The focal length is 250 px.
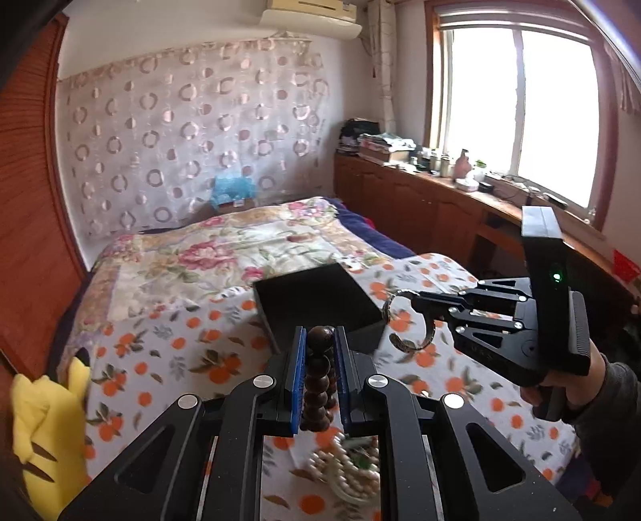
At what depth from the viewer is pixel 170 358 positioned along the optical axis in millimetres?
264

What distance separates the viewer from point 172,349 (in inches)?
10.82

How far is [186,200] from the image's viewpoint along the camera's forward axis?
1747 mm

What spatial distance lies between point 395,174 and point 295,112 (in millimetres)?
1003

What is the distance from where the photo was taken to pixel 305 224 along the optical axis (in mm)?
1294

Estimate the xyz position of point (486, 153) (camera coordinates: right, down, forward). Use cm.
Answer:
(122.8, -87.8, 135.3)

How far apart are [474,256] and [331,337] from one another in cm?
150.2

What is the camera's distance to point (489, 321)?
15.9 cm

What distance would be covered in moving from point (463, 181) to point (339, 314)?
1.34 meters

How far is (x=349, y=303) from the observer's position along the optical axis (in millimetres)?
341

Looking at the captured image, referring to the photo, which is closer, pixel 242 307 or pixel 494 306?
pixel 494 306

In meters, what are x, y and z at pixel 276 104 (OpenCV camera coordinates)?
(-0.362, -1.379, 1.663)

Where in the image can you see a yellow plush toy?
(43, 417)

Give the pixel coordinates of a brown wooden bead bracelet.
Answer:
(316, 380)

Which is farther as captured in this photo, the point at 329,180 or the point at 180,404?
the point at 329,180

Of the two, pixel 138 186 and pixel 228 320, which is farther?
pixel 138 186

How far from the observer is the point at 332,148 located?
2.11 m

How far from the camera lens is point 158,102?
120.5 centimetres

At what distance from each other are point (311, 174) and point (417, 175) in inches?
40.71
